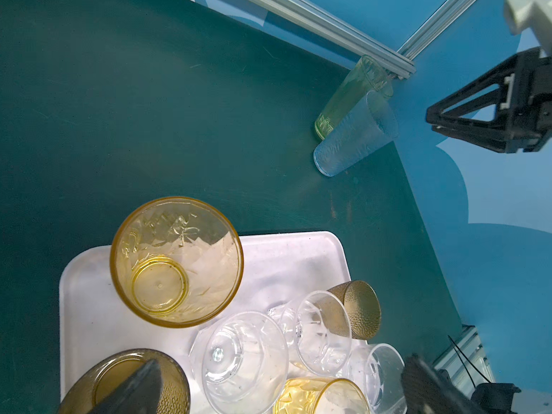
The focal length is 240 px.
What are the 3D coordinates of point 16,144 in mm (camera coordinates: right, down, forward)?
(-254, -57, 248)

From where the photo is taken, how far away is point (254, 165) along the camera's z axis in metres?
0.40

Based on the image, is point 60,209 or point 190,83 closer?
point 60,209

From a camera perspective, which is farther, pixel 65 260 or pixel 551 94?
pixel 65 260

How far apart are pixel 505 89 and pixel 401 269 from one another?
0.38m

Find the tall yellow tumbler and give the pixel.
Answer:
(175, 260)

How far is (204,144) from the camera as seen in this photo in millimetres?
360

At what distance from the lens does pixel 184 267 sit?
270 mm

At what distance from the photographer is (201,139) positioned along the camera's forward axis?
0.36 metres

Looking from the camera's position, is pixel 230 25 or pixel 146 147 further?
pixel 230 25

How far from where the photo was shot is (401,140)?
0.72 meters

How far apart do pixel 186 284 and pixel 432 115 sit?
1.046 feet

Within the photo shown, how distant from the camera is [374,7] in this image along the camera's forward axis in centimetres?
57.2

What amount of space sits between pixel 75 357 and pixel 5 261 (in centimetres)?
9.9

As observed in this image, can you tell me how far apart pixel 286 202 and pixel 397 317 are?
311mm

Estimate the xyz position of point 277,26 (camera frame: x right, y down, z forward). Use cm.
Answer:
(0.5, -35.2, 53.7)

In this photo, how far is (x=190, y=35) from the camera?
0.42 meters

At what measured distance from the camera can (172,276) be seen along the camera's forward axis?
27.0 cm
